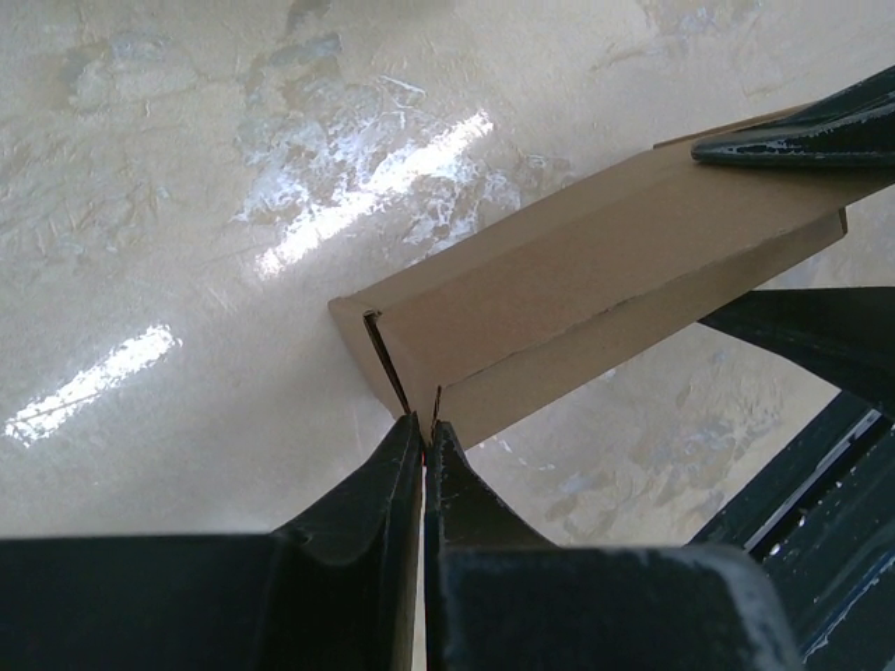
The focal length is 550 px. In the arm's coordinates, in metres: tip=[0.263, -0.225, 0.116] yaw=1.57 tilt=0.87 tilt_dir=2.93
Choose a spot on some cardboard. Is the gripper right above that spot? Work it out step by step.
Cardboard: at (490, 329)
Spot straight below the gripper: (379, 394)
Offset right in the picture ≈ 0.015 m
Offset up in the picture ≈ 0.028 m
Picture right, in the arm's axes = (cos(yaw), sin(yaw)) = (cos(1.57), sin(1.57)) = (0.001, 1.000)
Picture up, in the arm's axes = (-sin(yaw), cos(yaw)) = (-1.000, 0.001)
Move = offset right × picture right + offset up × picture up = 0.015 × (0.001, 1.000) + 0.028 × (-1.000, 0.001) = (-0.028, 0.015) m
Target = tip + move = (0.263, -0.225) + (-0.028, 0.015) = (0.235, -0.210) m
Distance to move = √((-0.028)² + 0.015²) = 0.032 m
Lined up (within 0.02 m)? 0.032 ≥ 0.02, so no
